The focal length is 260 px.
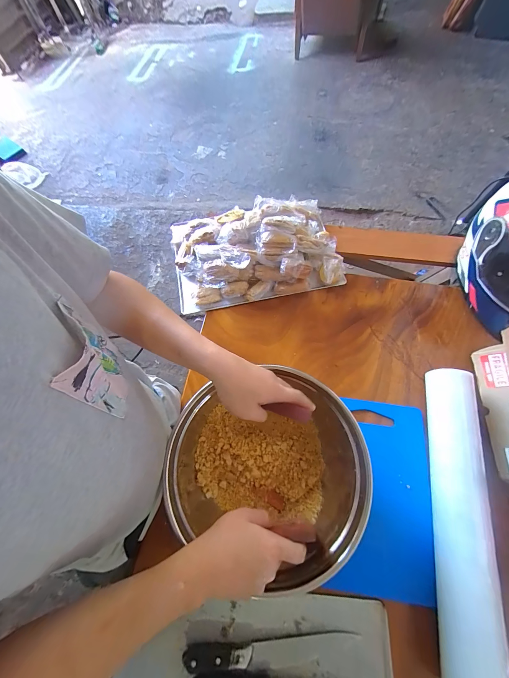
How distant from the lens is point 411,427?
1.821 ft

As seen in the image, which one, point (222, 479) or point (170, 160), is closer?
point (222, 479)

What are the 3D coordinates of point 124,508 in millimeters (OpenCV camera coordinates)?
(-159, 207, 313)

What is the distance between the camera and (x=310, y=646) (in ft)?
1.408

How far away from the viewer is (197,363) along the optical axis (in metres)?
0.318

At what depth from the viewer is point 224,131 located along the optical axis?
7.531 ft

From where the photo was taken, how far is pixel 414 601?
1.442 feet

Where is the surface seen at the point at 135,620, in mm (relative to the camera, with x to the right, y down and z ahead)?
(-114, 272, 247)

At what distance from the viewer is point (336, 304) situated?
67.7 cm

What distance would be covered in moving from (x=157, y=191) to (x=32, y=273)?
219.5 cm

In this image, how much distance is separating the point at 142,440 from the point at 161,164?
251.7 cm

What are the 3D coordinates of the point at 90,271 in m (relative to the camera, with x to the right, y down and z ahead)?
(-0.200, -0.083, 0.312)

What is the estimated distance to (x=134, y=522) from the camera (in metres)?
0.362

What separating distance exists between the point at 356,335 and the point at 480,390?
0.941 feet

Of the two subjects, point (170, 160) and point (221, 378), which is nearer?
point (221, 378)

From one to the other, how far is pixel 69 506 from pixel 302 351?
1.654 feet

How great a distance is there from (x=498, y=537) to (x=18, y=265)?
849 mm

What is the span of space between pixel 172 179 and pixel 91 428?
7.755 feet

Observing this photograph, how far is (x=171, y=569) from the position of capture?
0.269 m

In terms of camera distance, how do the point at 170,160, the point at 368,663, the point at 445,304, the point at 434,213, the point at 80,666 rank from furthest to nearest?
the point at 170,160
the point at 434,213
the point at 445,304
the point at 368,663
the point at 80,666

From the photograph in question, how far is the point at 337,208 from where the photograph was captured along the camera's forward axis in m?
1.841

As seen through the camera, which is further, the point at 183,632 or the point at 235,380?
the point at 183,632

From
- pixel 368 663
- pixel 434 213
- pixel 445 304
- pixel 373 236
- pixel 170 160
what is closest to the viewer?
pixel 368 663
